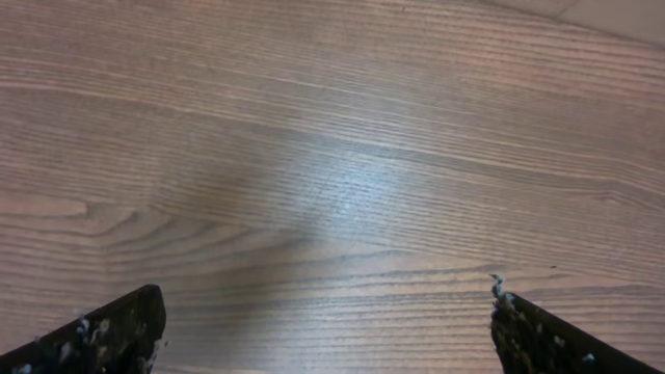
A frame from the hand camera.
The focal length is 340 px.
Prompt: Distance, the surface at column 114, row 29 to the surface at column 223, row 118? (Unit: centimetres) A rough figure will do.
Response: 12 centimeters

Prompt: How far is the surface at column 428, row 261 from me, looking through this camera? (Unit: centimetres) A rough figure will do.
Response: 31 centimeters

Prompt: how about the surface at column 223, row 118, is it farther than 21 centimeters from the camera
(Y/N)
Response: Y

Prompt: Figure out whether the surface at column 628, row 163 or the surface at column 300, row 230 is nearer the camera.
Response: the surface at column 300, row 230

